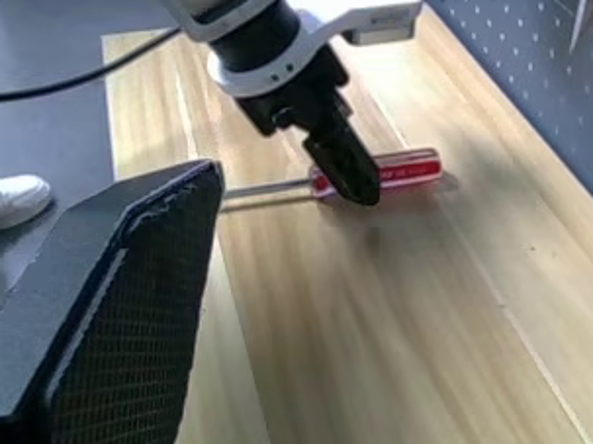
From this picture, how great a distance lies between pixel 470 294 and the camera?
0.421 m

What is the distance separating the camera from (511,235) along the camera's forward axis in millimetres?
454

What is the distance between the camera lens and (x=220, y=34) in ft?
1.263

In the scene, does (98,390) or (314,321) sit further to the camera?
(314,321)

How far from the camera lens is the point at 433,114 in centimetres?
55.4

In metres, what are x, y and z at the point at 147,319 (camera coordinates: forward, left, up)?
(0.081, 0.014, -0.009)

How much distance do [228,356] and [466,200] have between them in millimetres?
181

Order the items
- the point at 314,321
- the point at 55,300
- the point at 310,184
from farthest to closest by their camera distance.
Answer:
the point at 310,184, the point at 314,321, the point at 55,300

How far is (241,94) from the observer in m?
0.412

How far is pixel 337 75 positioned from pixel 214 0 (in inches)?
3.42

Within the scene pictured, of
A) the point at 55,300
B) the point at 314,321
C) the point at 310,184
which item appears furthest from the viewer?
the point at 310,184

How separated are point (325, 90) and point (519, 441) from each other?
20.6 cm

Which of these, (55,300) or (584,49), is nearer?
(55,300)

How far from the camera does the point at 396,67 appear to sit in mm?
607

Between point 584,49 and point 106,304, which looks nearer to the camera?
point 106,304

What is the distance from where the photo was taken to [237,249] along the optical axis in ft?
1.494

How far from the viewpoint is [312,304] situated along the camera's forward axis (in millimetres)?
421

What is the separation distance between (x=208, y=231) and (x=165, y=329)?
0.018m

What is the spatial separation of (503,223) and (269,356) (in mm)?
168

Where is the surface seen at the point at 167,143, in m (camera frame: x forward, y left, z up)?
(0.539, 0.086, 0.055)

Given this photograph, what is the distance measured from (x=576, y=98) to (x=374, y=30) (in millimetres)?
157

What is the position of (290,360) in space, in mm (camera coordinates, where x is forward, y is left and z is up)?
(394, 2, -67)

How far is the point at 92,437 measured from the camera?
2.77 inches
